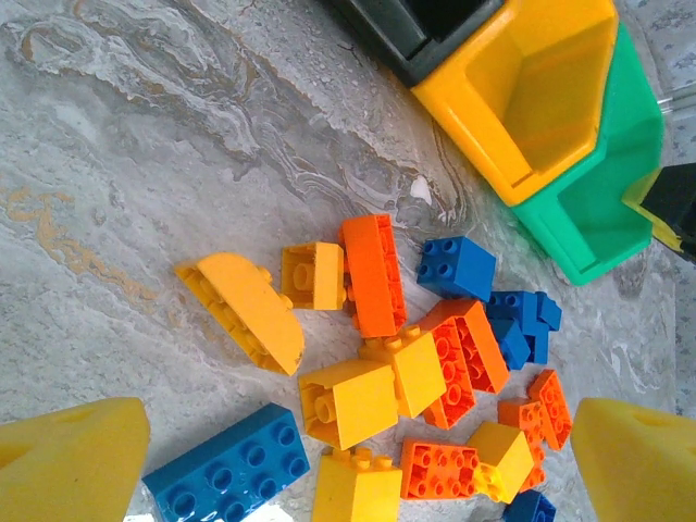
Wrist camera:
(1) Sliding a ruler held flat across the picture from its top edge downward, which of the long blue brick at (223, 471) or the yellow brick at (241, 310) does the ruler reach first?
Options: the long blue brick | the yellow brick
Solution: the yellow brick
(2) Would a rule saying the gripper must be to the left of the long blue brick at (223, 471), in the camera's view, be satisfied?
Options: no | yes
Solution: no
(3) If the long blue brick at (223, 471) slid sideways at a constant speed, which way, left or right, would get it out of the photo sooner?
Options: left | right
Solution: left
